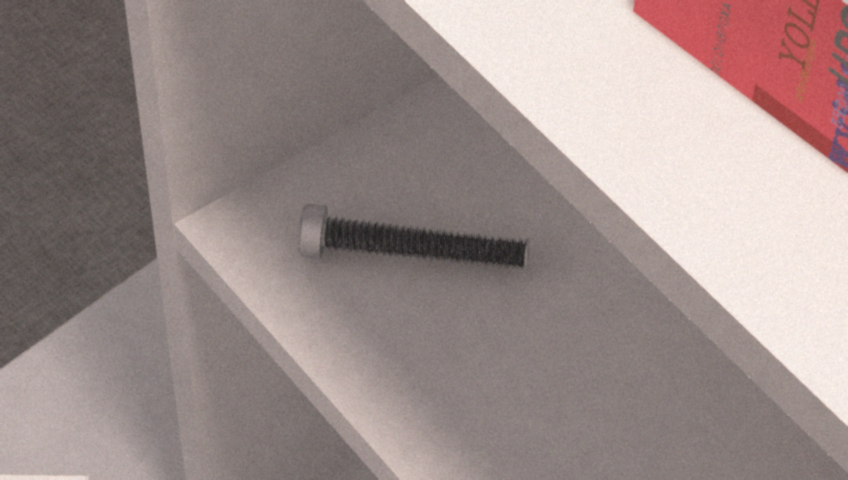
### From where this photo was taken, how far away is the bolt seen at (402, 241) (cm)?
64.3 cm

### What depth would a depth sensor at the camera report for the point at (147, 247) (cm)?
191.1 cm

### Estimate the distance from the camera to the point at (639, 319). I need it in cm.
64.2 cm

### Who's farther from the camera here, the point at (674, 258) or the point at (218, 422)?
the point at (218, 422)

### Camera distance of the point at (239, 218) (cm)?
66.2 cm

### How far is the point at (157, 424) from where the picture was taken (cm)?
85.1 cm

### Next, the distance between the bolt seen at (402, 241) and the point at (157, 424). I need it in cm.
23.9 cm

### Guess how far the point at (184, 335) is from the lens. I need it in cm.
70.5 cm

